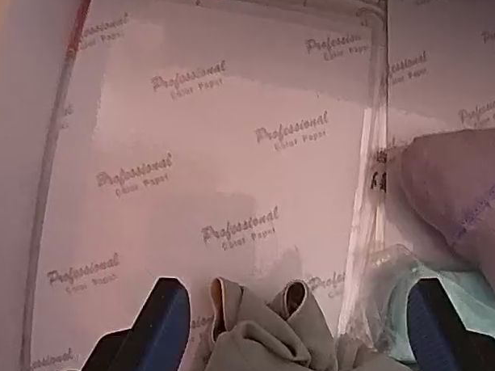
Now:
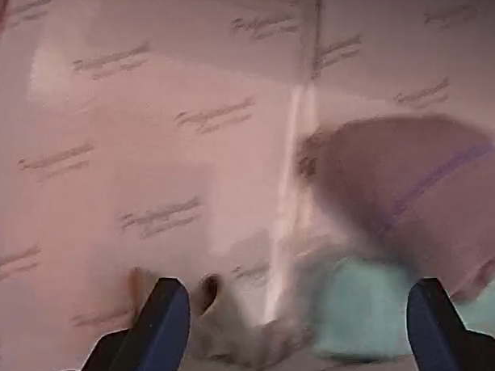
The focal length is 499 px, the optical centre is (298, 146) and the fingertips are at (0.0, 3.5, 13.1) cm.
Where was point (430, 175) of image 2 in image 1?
out of view
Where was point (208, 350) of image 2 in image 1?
[290, 357]
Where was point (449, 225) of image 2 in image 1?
out of view
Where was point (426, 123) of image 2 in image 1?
[490, 135]
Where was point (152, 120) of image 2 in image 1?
[229, 135]
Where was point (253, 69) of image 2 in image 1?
[325, 87]
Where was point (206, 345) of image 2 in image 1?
[289, 352]
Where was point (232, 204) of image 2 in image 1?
[309, 216]
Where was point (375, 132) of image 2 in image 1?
[442, 146]
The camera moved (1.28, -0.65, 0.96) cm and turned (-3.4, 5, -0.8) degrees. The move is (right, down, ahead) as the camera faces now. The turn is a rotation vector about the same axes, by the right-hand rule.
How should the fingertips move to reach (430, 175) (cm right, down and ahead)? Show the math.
Match in image 1: out of view, so can't triangulate
Estimated depth ≈ 17.7 cm
Right of the camera = (x − centre x) × depth / focal length = (430 − 298) × 17.7 / 499 = 4.7 cm
Down from the camera = (y − centre y) × depth / focal length = (175 − 146) × 17.7 / 499 = 1.0 cm
From the fingertips = (right, down, depth) − fingertips = (4.7, 1.0, 17.7) − (0.0, 3.5, 13.1) = (4.7, -2.5, 4.6) cm
Between the fingers? no
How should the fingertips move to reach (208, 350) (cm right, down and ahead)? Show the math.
Match in image 1: (290, 357)
Lens distortion: too large to triangulate
Estimated depth ≈ 16.6 cm
Right of the camera ≈ -3.2 cm
Down from the camera ≈ 7.3 cm
From the fingertips = (right, down, depth) − fingertips = (-3.2, 7.3, 16.6) − (0.0, 3.5, 13.1) = (-3.2, 3.8, 3.5) cm
Between the fingers? no
